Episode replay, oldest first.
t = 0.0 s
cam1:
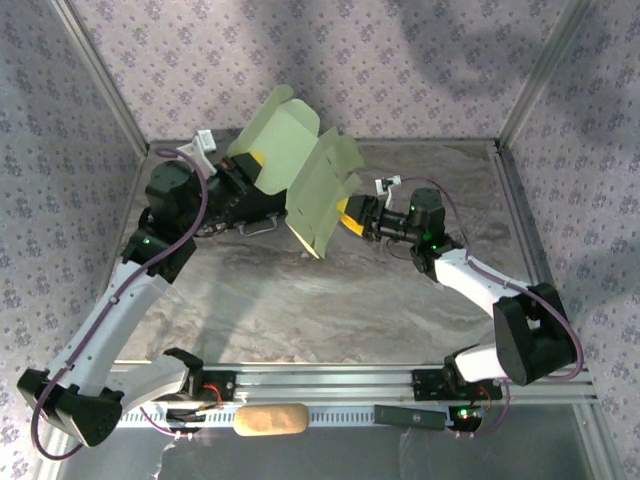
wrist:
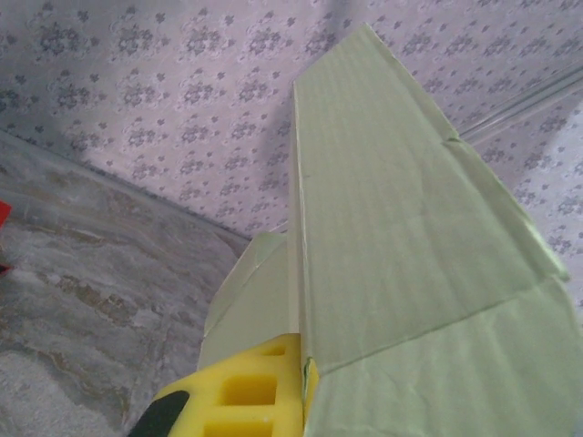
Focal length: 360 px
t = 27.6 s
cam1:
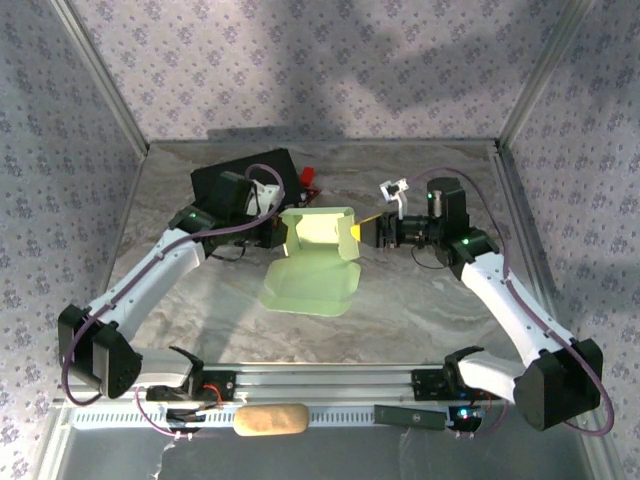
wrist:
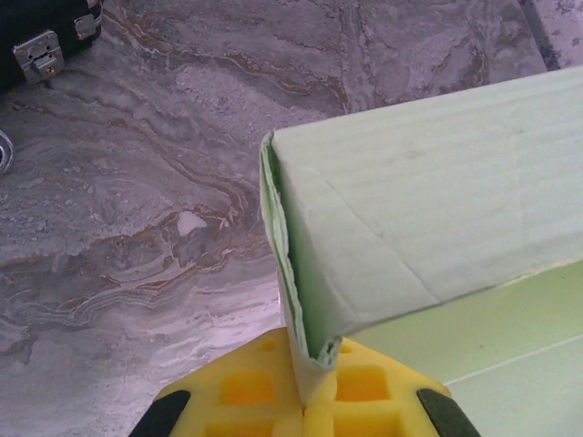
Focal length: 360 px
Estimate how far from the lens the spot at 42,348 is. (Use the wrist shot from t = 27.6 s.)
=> It's about 22.6 centimetres away.
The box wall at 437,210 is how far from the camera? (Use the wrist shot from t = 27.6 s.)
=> Roughly 5.2 centimetres from the viewpoint.
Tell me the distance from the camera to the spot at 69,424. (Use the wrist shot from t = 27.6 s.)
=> I'd estimate 22.6 centimetres.
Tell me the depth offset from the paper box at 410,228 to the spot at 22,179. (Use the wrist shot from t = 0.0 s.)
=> The spot at 22,179 is 40.8 centimetres farther back.
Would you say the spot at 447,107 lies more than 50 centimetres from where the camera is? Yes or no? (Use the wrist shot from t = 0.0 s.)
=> Yes
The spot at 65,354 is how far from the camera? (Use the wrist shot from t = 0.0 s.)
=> The spot at 65,354 sits about 42.9 centimetres away.
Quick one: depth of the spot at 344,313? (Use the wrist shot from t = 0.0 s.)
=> Depth: 7.4 centimetres.
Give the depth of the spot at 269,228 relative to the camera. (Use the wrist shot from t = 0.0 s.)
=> Depth: 98.2 centimetres.
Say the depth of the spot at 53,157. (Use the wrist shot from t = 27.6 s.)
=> I'd estimate 24.4 centimetres.
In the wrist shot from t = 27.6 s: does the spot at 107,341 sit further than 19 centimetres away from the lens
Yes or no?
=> Yes
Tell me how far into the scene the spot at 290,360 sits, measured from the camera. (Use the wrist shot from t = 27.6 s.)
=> Roughly 7.3 centimetres from the viewpoint.
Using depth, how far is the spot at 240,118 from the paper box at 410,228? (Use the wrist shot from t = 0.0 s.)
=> Estimated: 58.9 centimetres.
